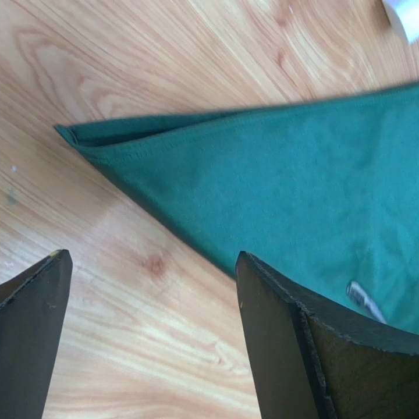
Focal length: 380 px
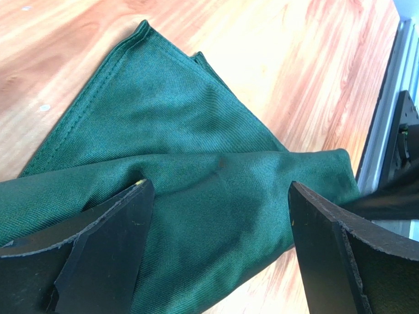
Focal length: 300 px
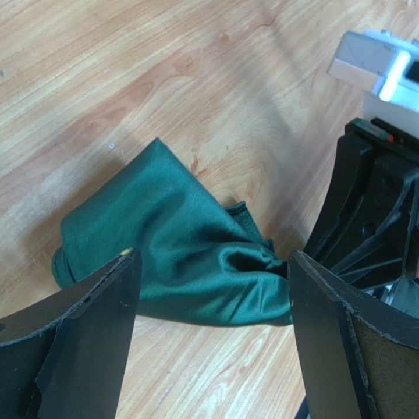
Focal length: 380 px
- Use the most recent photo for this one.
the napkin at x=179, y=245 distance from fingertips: 7.9 cm
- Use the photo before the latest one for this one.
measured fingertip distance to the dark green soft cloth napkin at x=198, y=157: 3.9 cm
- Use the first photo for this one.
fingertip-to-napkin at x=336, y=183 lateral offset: 13.2 cm to the right
